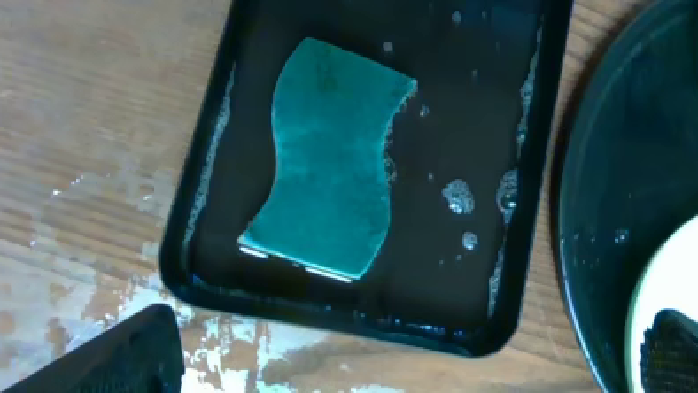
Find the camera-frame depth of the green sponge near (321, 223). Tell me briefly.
About 31.9 cm from the camera.
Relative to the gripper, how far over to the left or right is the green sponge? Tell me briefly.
Around 5.1 cm left.
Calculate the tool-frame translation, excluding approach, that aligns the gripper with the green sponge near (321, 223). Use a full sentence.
It's 5.1 cm left and 11.2 cm down in the gripper's frame.
